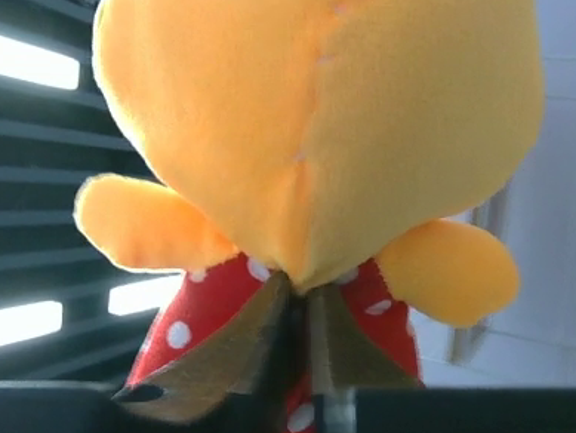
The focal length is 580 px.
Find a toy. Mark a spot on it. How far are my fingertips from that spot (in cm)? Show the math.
Where the fingertips would meet: pixel (301, 287), depth ≈ 14.9 cm
Toy: pixel (319, 63), depth ≈ 11.3 cm
Forward = object depth - fingertip depth = 11.3 - 14.9 = -3.6 cm
Right of the fingertips ≈ 0.5 cm
Down from the fingertips ≈ -4.8 cm
Distance = sqrt(forward^2 + right^2 + down^2) = sqrt((-3.6)^2 + 0.5^2 + (-4.8)^2) = 6.0 cm
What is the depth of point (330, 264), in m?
0.13
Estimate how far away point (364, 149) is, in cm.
11.9
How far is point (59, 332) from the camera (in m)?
2.50
